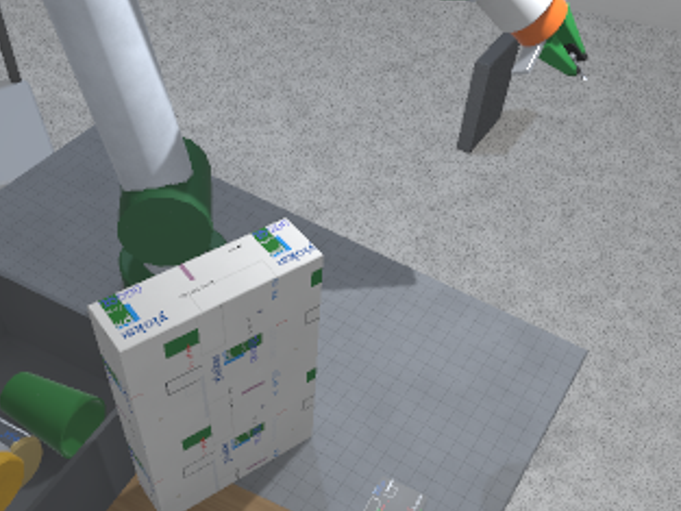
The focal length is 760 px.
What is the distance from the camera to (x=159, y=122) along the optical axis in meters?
0.810

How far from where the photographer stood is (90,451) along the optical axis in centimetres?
68.2

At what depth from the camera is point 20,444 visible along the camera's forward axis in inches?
28.93

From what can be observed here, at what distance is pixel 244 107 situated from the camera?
9.096ft

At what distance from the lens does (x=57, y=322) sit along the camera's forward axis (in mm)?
831

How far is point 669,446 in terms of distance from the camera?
1.851 m

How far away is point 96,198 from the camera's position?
3.615ft
